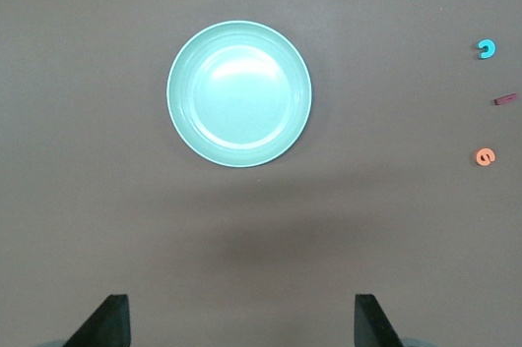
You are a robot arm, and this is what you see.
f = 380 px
The green plate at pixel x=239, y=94 — depth?
Answer: ~21.0 inches.
What vertical jog, in the end effector's frame, puts the fingertips in line with the green plate?
Answer: Up by 4.7 inches.
How much lateral travel brings the tool tip in line with the green plate?
Answer: Left by 1.1 inches.
